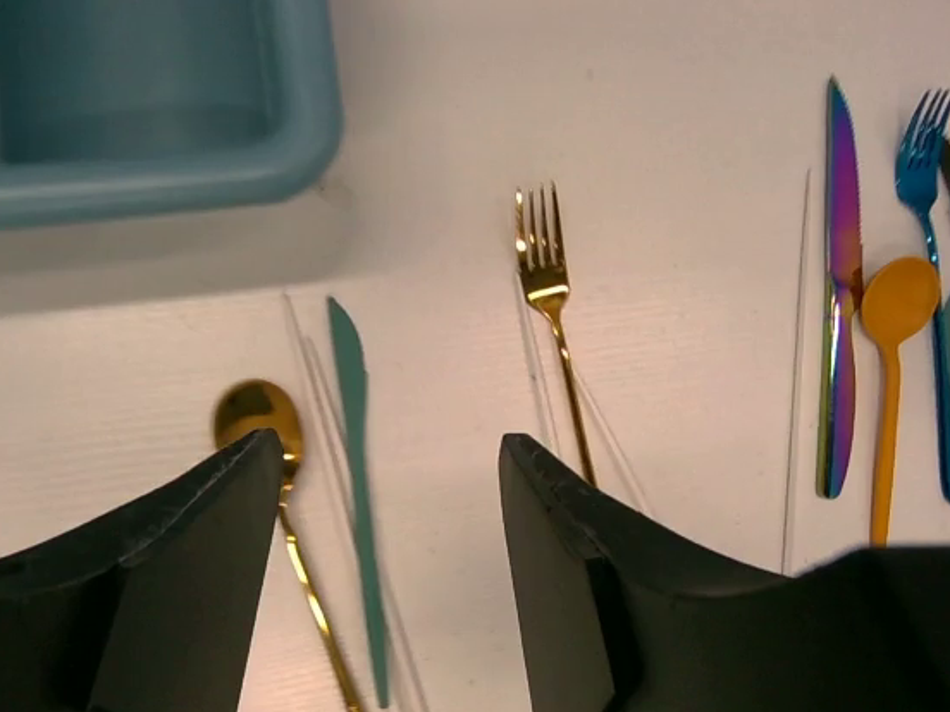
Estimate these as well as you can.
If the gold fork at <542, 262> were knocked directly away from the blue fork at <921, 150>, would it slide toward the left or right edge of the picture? left
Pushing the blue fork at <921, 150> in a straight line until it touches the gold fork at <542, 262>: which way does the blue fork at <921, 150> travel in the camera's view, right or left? left
